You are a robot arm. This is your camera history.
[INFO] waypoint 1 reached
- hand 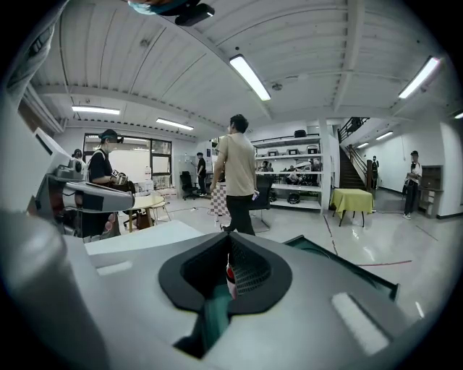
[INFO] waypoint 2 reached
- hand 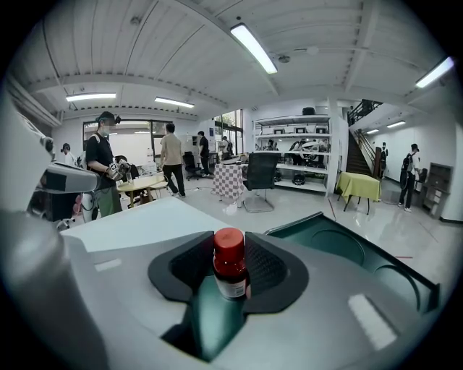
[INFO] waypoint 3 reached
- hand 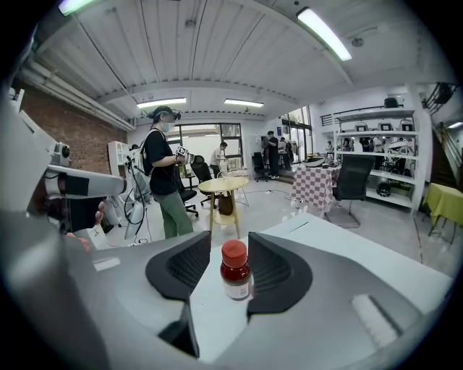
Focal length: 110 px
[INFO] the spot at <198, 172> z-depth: 2.1 metres
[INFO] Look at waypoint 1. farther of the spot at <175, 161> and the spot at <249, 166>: The spot at <175, 161>
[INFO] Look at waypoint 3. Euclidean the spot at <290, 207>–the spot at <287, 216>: 0.3 metres
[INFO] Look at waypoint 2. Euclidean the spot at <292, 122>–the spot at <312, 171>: 1.4 metres
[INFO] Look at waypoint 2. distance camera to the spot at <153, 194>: 2.7 metres
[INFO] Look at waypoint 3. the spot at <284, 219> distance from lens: 1.6 metres
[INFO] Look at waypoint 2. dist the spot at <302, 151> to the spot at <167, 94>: 4.2 metres
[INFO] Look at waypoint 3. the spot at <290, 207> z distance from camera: 2.0 metres
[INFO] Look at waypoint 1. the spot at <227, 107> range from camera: 2.8 metres
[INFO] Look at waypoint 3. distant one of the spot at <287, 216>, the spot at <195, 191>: The spot at <195, 191>
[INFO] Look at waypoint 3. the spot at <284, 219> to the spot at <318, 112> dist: 5.2 metres
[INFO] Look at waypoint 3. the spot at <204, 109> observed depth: 3.7 metres
